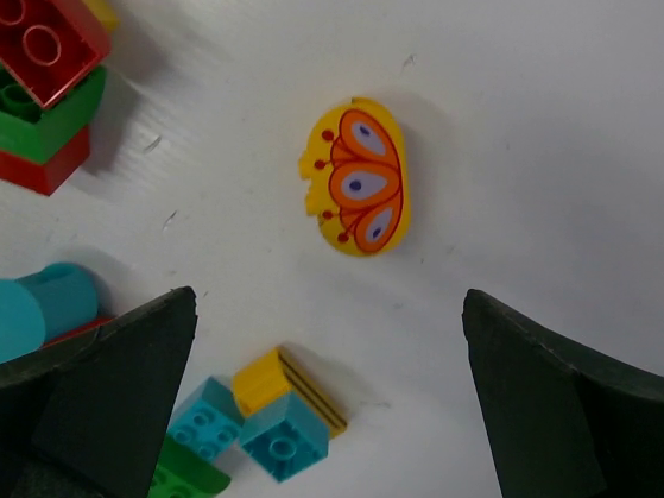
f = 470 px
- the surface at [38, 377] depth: 79 mm
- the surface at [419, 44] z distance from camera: 192 mm
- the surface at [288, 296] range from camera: 242 mm
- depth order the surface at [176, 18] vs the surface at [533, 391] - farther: the surface at [176, 18]
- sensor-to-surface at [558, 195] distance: 214 mm
